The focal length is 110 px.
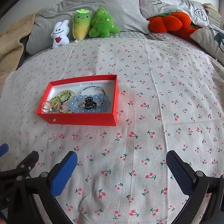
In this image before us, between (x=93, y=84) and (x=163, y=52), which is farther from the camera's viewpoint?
(x=163, y=52)

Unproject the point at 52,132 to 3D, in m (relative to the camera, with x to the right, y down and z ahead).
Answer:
(-0.146, 0.045, 0.225)

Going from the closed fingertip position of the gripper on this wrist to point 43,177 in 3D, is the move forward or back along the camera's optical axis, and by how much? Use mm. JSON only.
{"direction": "back", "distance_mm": 68}

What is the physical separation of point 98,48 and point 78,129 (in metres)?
0.297

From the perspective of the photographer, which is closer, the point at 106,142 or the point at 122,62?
the point at 106,142

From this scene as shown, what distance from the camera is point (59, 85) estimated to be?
0.792ft

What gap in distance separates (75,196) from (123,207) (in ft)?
0.289

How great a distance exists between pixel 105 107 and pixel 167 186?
0.604 ft

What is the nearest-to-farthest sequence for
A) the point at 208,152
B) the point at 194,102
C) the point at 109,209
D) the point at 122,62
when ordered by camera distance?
the point at 109,209 < the point at 208,152 < the point at 194,102 < the point at 122,62

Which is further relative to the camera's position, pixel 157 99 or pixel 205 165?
pixel 157 99

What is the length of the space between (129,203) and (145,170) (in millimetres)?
66

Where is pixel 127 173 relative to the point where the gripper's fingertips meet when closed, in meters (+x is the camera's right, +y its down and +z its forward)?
(0.012, 0.057, 0.031)

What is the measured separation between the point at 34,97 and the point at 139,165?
0.371 meters

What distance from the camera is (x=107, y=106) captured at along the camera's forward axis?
0.636 ft

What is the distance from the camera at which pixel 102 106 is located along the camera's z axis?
199 mm

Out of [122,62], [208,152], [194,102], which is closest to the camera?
[208,152]

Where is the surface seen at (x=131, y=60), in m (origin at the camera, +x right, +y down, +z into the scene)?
(0.061, -0.174, 0.323)

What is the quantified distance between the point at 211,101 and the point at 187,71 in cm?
13.9

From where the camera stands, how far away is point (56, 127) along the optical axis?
0.230 m

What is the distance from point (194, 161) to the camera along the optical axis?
14.5 centimetres

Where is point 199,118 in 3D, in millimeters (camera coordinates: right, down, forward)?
(211, 11, 194)

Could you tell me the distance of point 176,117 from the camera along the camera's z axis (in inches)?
8.08

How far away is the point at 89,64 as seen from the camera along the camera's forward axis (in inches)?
12.85

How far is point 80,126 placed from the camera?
22.5cm

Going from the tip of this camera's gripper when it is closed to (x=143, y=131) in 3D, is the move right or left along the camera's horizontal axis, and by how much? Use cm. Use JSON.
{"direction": "right", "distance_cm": 4.9}

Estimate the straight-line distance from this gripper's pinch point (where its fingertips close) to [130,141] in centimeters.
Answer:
6.8

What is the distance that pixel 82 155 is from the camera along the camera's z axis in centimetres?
18.6
